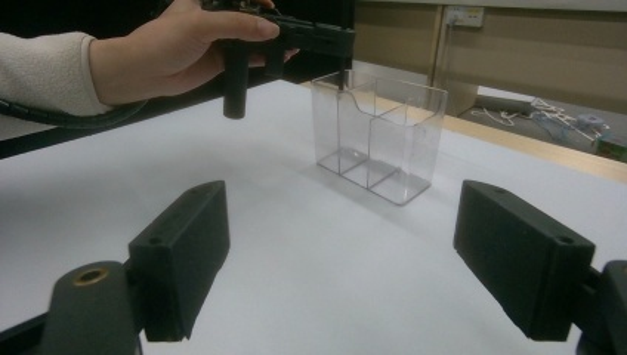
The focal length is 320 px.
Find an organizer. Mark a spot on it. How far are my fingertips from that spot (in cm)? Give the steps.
Where the fingertips would meet: at (338, 196), depth: about 11.2 cm
Organizer: at (367, 120), depth: about 29.8 cm
Forward = object depth - fingertip depth = 29.8 - 11.2 = 18.6 cm
Right of the fingertips: about 4.2 cm
Down from the fingertips: about -5.9 cm
Straight-line distance = sqrt(forward^2 + right^2 + down^2) = sqrt(18.6^2 + 4.2^2 + (-5.9)^2) = 20.0 cm
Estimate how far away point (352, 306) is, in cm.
22.7
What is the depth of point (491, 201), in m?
0.087
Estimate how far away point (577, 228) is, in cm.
28.1
